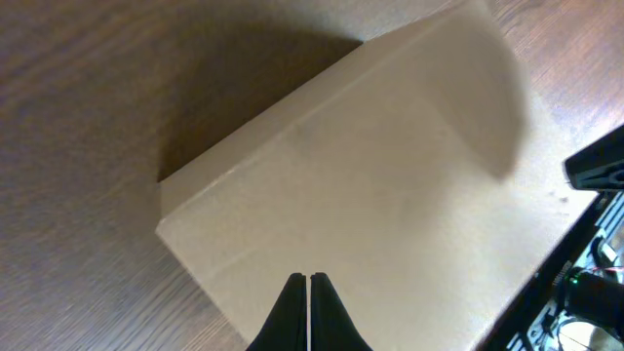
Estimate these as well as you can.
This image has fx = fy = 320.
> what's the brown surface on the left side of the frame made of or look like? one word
Wood
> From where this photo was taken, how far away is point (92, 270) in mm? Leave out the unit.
191
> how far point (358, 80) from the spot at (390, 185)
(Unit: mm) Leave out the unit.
50
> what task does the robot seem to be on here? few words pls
Possibly handling a plain, light-coloured boxy object
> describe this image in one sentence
A close-up wrist-camera view of a large, plain beige or off-white boxy object on a dark brown wood-grain surface, with dark gripper tips at the bottom and some black hardware and wires at the right edge.
